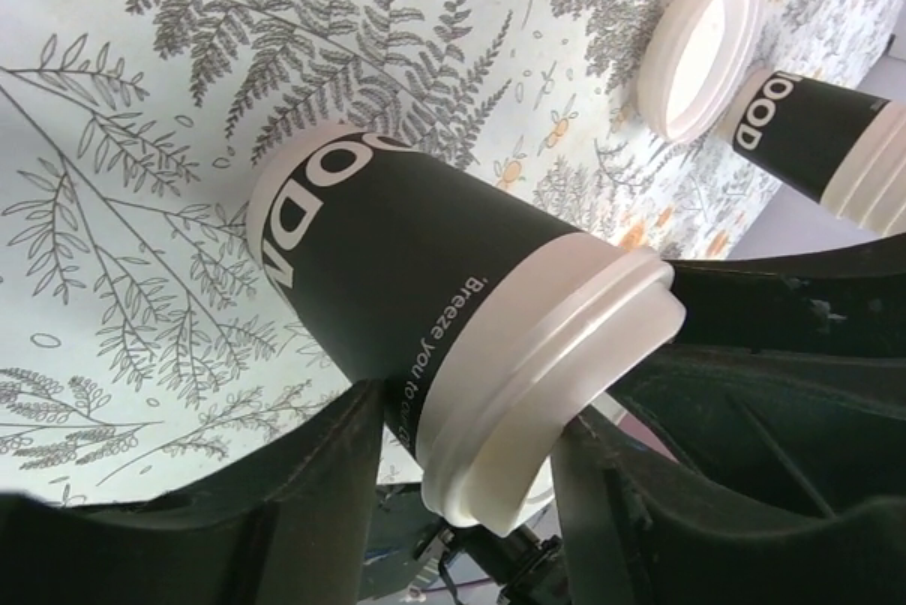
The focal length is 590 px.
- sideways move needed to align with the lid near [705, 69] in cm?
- 14.2 cm to the right to line up with the lid near [705, 69].
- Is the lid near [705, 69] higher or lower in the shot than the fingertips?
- The lid near [705, 69] is higher in the shot.
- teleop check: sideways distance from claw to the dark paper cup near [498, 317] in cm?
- Looks like 0.8 cm to the right.
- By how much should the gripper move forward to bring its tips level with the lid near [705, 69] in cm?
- Roughly 26.0 cm ahead of the tips.
